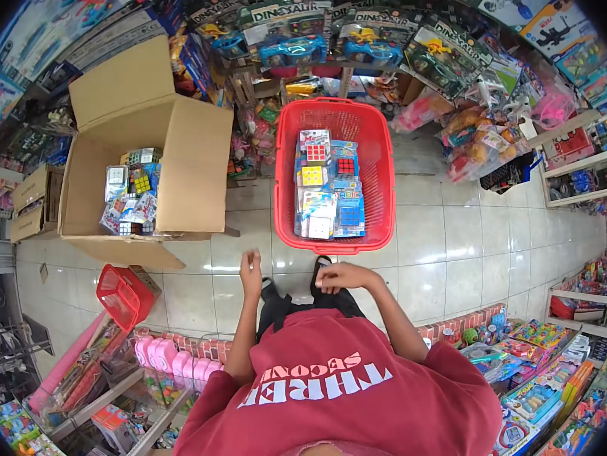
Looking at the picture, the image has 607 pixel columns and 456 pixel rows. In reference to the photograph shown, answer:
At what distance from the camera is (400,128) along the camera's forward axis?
1095 mm

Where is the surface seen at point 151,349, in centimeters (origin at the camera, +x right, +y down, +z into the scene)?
(-101.1, 80.1, 115.0)

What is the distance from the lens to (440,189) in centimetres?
146.6

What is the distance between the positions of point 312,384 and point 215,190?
440mm

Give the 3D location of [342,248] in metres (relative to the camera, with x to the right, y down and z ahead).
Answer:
(0.091, 0.047, 0.545)

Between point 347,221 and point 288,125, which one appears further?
point 347,221

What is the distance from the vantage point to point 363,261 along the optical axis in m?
1.36

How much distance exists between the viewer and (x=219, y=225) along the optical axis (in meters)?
0.53

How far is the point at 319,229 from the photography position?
2.106ft

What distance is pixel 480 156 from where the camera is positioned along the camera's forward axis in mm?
802

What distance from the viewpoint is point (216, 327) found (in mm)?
1390

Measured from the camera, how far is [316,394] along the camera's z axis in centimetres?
19.6

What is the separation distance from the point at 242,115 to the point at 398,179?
3.456 feet

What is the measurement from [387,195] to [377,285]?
0.760ft

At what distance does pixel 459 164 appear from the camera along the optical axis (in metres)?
0.94

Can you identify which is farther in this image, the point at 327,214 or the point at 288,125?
the point at 327,214

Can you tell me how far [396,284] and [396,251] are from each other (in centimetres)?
21.4

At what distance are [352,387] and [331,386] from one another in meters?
0.02

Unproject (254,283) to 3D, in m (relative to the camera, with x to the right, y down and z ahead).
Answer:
(-0.122, 0.137, 0.562)

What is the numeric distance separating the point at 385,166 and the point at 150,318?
1.80 meters
